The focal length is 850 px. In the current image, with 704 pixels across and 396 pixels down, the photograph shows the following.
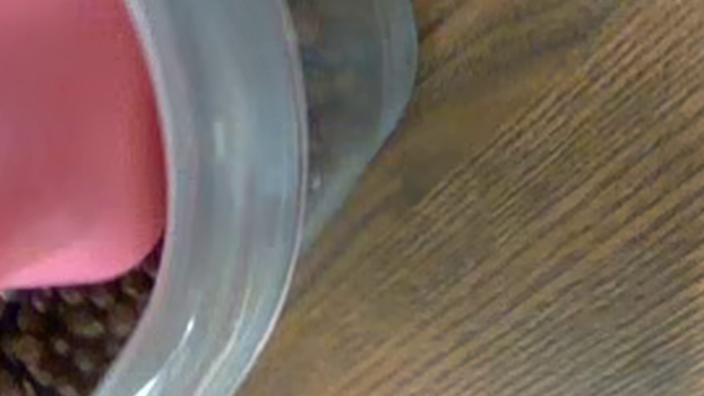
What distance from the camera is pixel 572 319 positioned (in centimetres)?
14.7

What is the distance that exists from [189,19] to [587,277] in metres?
0.089

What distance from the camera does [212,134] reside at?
8.1 cm

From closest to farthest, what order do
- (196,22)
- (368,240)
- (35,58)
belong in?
(196,22), (35,58), (368,240)

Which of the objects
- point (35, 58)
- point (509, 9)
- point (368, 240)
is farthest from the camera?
point (368, 240)

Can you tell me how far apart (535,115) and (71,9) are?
74mm

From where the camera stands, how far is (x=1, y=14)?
0.117m

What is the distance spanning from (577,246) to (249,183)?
7.6cm

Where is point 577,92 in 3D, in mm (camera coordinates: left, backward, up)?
(-35, -134, 17)

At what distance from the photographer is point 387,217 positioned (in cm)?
16.1

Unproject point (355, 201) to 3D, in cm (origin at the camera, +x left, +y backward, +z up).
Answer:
(-0.1, -16.4, 0.0)

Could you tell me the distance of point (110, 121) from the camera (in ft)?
0.377

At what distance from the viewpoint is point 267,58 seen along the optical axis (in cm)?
8.0

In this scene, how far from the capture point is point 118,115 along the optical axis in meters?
0.115

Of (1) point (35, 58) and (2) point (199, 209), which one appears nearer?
(2) point (199, 209)

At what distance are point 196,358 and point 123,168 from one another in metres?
0.034

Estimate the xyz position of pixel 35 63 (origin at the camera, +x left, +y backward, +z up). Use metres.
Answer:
(0.044, -0.115, 0.019)

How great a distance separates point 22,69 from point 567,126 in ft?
0.274

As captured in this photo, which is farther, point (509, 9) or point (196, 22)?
point (509, 9)

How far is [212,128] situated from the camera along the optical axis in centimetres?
8.1

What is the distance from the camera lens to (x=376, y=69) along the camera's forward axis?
0.132 m

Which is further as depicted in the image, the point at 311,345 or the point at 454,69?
the point at 311,345

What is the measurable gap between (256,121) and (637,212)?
0.252ft
